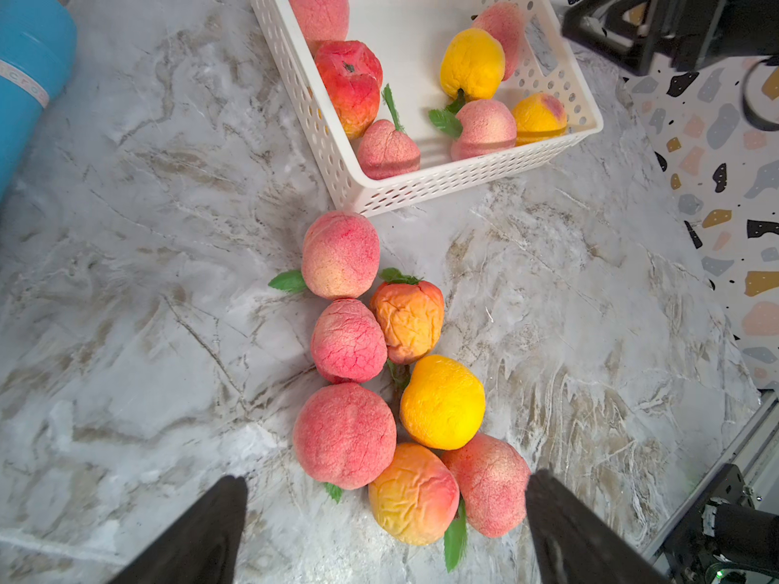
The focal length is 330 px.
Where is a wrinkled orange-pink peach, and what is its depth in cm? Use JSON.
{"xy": [412, 493], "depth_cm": 23.0}
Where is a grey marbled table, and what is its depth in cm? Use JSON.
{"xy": [127, 253], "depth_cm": 24.4}
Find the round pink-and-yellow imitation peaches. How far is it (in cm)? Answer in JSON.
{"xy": [344, 434], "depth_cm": 21.6}
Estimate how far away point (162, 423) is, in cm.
23.2
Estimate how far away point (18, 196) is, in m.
0.23
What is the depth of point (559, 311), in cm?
41.0
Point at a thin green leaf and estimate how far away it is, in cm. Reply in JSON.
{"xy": [455, 538], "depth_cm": 25.4}
